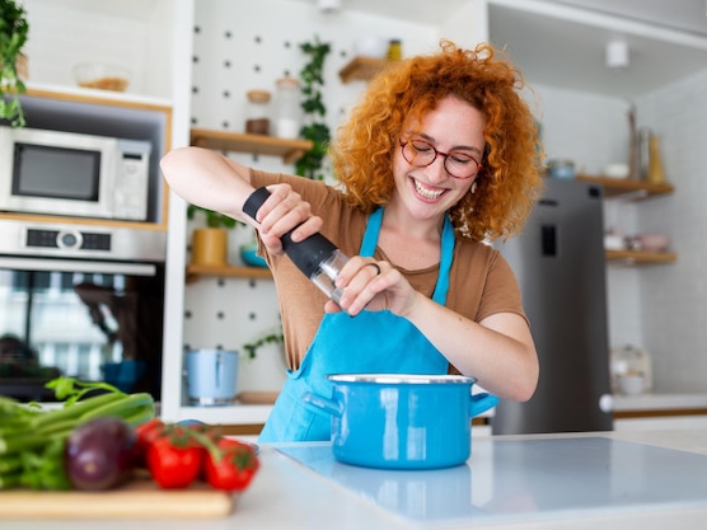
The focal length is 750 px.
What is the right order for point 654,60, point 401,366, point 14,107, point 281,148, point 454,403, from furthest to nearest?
point 654,60 > point 281,148 > point 14,107 > point 401,366 > point 454,403

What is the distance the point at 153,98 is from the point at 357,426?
2.06 m

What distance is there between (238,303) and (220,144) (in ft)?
2.19

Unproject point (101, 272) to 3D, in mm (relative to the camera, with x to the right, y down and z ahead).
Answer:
(-877, 27, 2591)

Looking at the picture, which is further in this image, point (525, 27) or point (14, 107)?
point (525, 27)

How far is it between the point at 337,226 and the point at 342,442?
693mm

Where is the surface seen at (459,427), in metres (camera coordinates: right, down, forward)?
(0.15, 0.22, 1.02)

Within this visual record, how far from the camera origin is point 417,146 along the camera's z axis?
151cm

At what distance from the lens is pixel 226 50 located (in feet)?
10.6

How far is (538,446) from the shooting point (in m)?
1.31

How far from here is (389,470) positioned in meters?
1.00

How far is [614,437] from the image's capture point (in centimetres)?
148

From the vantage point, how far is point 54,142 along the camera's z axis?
2.59 meters

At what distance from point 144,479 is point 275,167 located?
2541 millimetres

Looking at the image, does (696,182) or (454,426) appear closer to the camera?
(454,426)

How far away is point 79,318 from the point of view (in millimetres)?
2554

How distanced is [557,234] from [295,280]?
205cm

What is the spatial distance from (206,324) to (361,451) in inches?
85.8

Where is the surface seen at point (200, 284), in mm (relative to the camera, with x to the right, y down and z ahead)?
(-636, 79, 3095)

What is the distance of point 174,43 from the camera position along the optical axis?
9.22 feet

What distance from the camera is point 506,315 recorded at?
1.54 metres

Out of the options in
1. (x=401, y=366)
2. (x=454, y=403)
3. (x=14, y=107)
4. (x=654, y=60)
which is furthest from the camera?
(x=654, y=60)

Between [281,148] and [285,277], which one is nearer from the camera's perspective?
[285,277]
